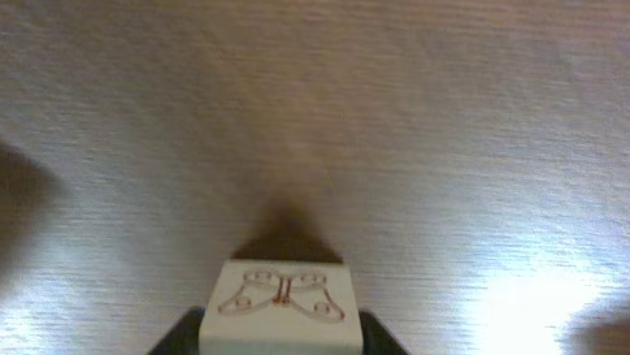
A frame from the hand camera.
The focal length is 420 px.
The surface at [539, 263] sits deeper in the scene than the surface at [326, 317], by 3 cm.
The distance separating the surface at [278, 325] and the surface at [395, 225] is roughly 4 cm.
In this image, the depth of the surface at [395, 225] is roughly 10 cm.
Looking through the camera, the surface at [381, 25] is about 9 cm away.
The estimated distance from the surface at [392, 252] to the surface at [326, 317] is 3 cm.
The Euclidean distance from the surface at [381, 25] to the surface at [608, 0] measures 5 cm.
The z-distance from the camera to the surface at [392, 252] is 11 cm.
